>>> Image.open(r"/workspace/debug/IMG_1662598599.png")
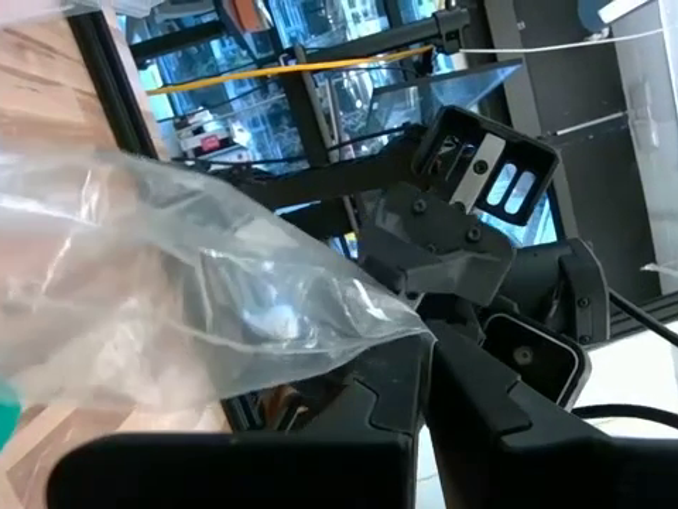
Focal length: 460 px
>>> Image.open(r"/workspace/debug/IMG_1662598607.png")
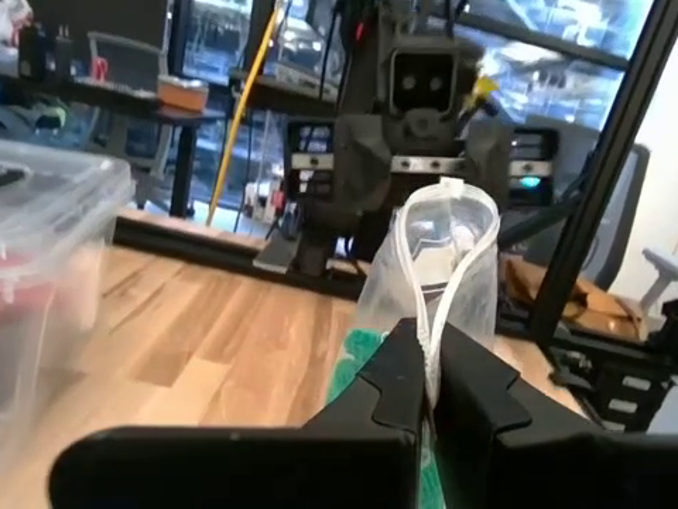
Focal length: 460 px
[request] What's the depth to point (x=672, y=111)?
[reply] ~300.7cm
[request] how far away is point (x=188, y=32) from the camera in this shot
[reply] ~328.0cm
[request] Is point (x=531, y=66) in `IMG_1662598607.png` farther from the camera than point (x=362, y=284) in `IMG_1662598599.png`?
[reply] yes
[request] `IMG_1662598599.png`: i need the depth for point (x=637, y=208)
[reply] ~372.2cm
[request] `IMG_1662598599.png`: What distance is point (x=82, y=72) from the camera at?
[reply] ~64.5cm
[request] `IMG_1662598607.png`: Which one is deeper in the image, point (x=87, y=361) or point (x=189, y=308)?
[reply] point (x=189, y=308)
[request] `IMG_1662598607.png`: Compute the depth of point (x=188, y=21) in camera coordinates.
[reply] ~326.5cm
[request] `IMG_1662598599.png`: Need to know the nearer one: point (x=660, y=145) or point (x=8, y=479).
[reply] point (x=8, y=479)
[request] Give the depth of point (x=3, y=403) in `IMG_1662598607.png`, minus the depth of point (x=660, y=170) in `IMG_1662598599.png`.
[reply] -315.6cm
